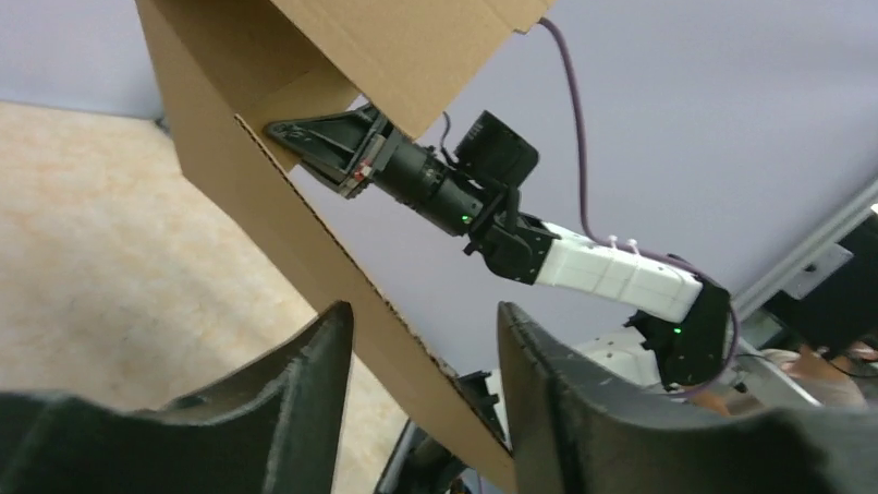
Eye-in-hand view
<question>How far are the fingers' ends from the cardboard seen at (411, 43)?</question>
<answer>~8 centimeters</answer>
